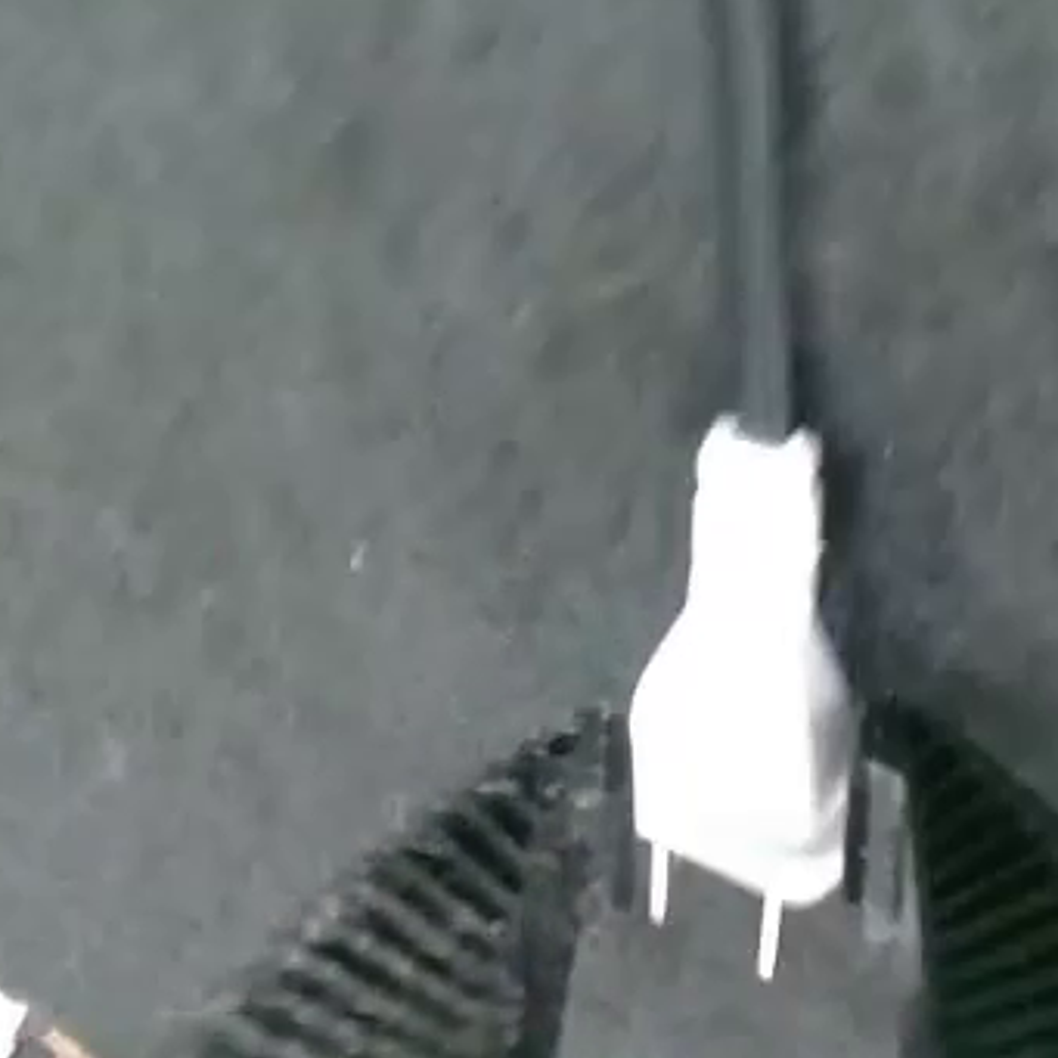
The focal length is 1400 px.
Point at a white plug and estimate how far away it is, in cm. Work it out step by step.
Pixel: (743, 721)
Endpoints: (634, 698), (848, 698)
Size in the image = 848 − 634 = 214 px
Actual size ≈ 1.9 cm
Depth = focal length × actual size / size in the image = 1400 × 1.9 / 214 = 12.4 cm
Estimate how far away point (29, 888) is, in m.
0.178
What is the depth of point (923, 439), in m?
0.113
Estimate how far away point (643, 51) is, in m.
0.099
